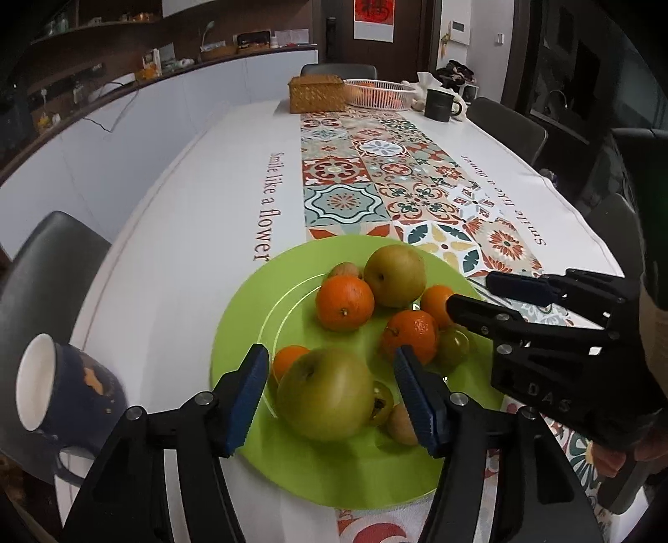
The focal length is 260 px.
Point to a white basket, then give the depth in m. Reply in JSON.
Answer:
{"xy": [380, 94], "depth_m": 0.588}

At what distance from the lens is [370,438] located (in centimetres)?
14.2

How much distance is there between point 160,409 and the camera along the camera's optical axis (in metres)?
0.152

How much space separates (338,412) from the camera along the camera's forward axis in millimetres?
108

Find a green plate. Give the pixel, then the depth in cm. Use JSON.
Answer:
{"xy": [251, 334], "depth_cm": 18.0}

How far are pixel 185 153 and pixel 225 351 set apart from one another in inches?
20.40

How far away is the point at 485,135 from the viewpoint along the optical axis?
0.584 m

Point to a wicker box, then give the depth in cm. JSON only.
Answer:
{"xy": [317, 94], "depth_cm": 56.2}

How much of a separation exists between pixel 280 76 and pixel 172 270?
5.454 feet

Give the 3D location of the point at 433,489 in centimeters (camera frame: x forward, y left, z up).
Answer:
(10.7, -6.1, -12.2)

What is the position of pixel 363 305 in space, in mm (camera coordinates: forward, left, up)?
(172, -22, -15)

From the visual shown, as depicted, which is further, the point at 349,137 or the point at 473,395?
the point at 349,137

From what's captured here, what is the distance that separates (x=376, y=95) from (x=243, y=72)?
1207mm

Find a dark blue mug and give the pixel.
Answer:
(63, 384)

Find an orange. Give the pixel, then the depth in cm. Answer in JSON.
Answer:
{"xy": [345, 303], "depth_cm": 16.8}

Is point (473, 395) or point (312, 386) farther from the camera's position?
point (473, 395)

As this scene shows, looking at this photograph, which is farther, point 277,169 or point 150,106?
point 150,106

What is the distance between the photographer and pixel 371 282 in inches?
7.33

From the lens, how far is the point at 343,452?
0.441ft

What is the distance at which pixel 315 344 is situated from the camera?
186 millimetres

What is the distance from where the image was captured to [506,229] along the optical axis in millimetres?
286

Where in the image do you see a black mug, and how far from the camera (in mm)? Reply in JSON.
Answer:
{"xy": [439, 105], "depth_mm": 574}

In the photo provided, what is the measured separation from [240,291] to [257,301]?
17mm
